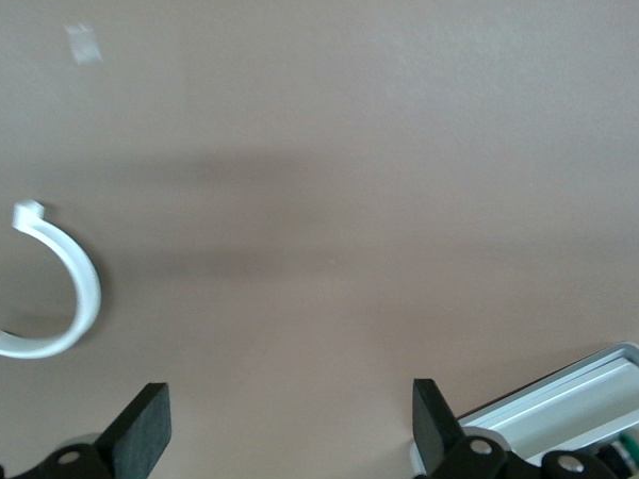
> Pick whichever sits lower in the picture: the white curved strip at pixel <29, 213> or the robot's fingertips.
the robot's fingertips
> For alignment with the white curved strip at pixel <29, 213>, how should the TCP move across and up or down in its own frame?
left by 29 centimetres / up by 6 centimetres
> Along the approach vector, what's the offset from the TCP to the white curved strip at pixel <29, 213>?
roughly 26 centimetres
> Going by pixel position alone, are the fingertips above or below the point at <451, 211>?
below
